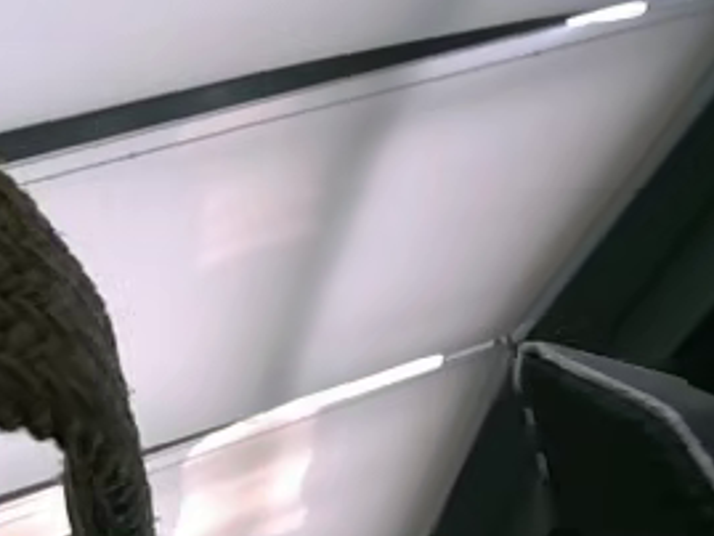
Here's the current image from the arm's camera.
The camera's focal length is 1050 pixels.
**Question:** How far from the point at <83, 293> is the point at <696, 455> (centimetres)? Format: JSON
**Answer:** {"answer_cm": 5.1}

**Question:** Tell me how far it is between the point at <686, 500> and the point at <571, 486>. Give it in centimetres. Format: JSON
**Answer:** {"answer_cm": 2.0}

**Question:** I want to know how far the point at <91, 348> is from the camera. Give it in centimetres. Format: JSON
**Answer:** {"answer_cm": 8.7}

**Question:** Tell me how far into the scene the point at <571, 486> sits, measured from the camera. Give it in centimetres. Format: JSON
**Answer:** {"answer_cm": 9.8}

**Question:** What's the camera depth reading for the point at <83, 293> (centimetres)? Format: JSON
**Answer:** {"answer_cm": 9.0}

